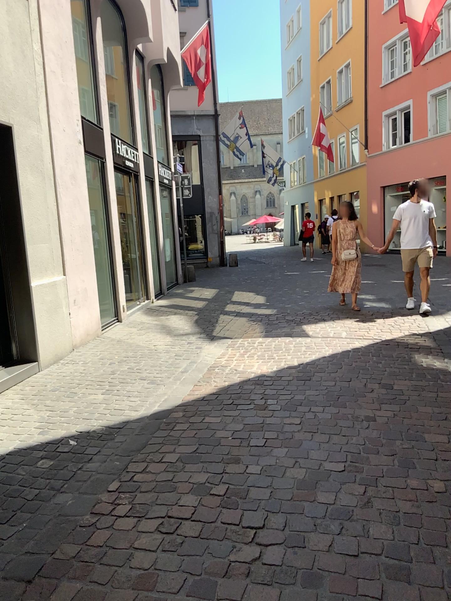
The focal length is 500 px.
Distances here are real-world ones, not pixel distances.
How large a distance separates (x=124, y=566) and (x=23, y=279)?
3.56m

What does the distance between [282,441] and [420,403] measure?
3.87 ft

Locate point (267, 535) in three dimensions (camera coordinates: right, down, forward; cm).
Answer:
(18, 102, 217)

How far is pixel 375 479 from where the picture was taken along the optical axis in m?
2.59

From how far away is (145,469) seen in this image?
9.37 feet

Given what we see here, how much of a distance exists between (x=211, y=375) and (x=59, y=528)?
8.71 feet

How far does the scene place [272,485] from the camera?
8.41 feet

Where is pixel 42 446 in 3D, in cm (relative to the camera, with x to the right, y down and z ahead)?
(-117, 94, 319)

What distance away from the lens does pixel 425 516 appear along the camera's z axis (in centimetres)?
227

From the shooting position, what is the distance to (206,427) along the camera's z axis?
3381mm

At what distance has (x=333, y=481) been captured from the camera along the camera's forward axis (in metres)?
2.58

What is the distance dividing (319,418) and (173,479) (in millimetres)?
1163

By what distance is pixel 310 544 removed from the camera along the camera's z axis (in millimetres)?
2100

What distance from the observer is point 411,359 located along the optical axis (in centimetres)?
472

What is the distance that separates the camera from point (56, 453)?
3.12 m

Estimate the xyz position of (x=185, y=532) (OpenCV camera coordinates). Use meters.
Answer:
(-0.18, 1.04, 2.23)
